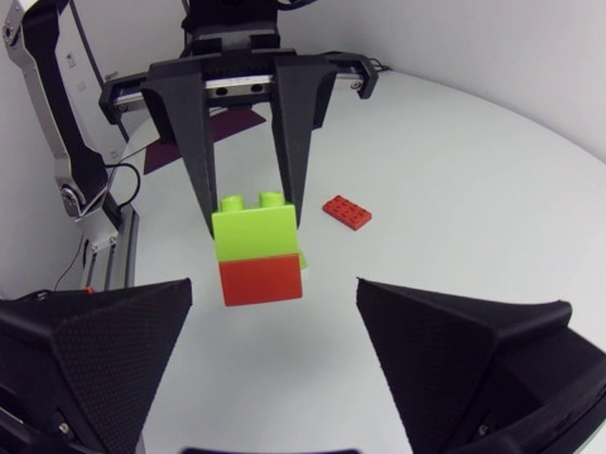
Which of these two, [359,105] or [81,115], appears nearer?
[359,105]

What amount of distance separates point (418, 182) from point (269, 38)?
1.105 feet

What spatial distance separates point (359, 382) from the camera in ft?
0.73

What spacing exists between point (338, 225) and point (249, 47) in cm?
27.0

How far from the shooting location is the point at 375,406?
20.2 centimetres

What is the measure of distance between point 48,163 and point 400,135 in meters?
2.02

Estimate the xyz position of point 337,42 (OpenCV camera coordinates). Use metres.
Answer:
(0.174, -0.826, 1.097)

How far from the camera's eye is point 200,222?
439 millimetres

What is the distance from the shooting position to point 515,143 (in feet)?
1.42

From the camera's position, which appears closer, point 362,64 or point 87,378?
point 87,378

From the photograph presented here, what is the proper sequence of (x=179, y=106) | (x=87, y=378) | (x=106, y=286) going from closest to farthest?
(x=87, y=378)
(x=179, y=106)
(x=106, y=286)

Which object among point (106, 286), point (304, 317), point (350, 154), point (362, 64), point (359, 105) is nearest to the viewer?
point (362, 64)

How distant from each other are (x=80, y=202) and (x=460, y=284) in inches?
20.33

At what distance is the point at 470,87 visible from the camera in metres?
0.64

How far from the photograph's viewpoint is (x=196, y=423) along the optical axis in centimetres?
20.9

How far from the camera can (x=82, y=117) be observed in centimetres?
213.7

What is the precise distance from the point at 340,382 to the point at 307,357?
0.134ft

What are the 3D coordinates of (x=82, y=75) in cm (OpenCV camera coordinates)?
(-220.5, -153.1, 196.2)

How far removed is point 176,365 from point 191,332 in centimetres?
4.3

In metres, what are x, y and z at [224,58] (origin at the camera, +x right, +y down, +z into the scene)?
(-0.040, -0.089, 0.129)

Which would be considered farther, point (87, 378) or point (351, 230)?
point (351, 230)

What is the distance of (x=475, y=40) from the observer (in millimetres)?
522

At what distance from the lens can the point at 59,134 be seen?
0.27m
